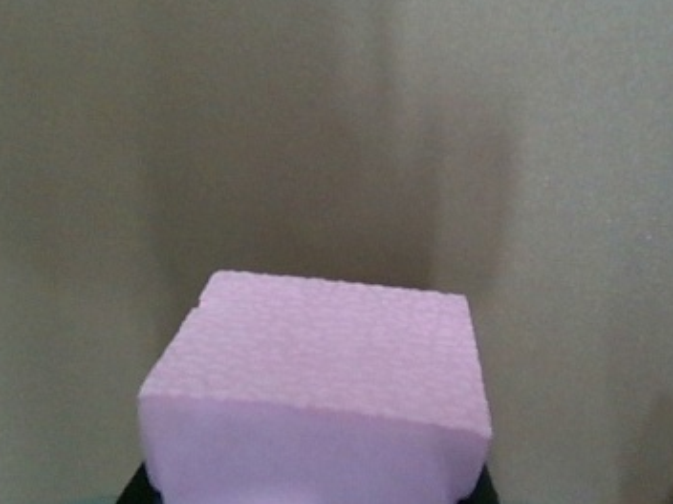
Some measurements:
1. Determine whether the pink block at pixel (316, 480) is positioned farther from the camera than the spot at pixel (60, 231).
no
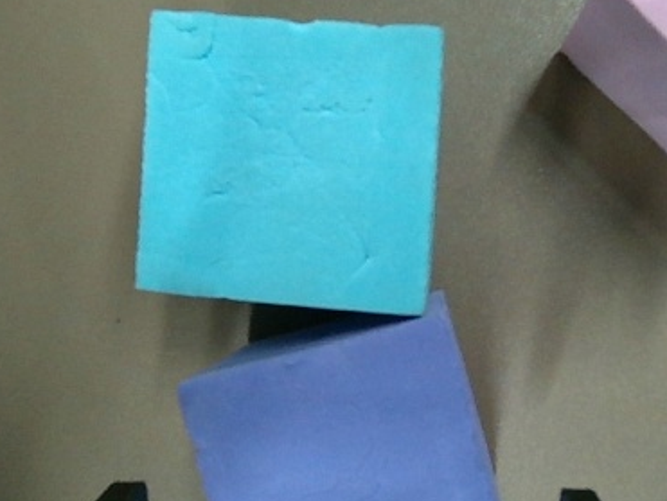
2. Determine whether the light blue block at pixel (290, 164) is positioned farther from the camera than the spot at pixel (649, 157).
no
